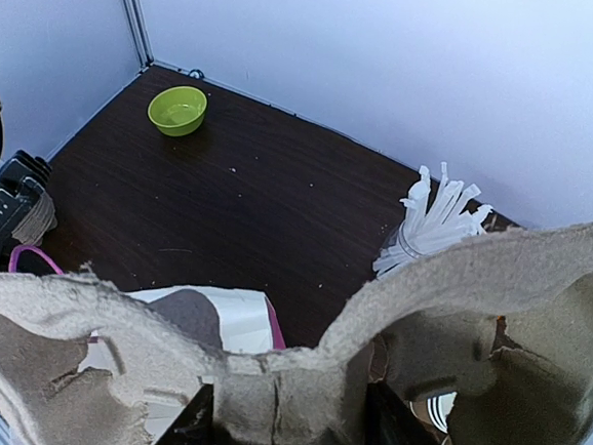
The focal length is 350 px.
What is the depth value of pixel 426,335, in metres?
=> Pixel 426,335 sits about 0.089 m away.
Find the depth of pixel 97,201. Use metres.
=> It's 0.550 m away.
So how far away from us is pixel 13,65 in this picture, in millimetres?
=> Looks like 446 mm.
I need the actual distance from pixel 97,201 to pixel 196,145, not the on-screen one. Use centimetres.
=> Around 21.1 cm, point to point.
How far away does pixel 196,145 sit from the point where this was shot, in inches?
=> I'd say 24.5 in.
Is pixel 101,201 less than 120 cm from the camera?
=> Yes.
